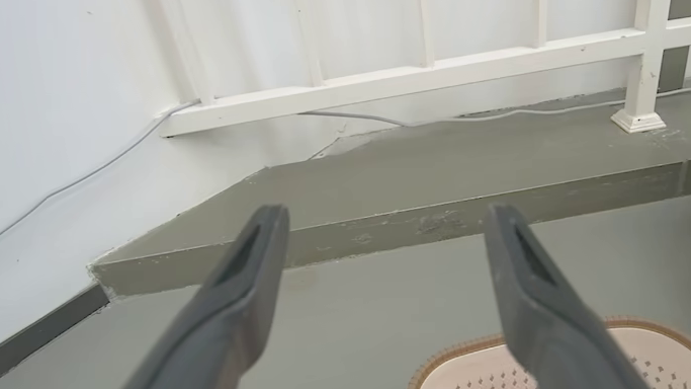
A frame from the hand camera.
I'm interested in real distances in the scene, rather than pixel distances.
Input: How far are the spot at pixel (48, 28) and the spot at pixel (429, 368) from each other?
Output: 0.628 m
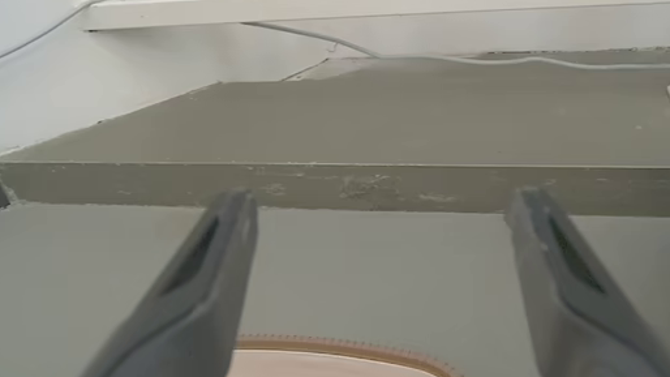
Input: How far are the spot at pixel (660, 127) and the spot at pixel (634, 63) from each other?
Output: 0.165 m
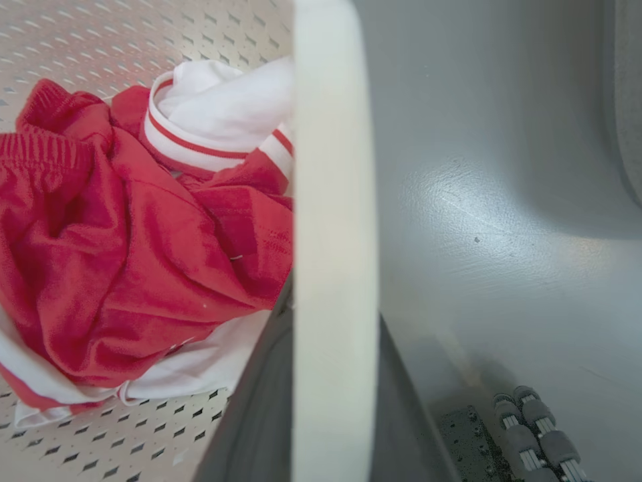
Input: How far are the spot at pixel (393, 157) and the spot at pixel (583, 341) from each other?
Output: 0.223 m
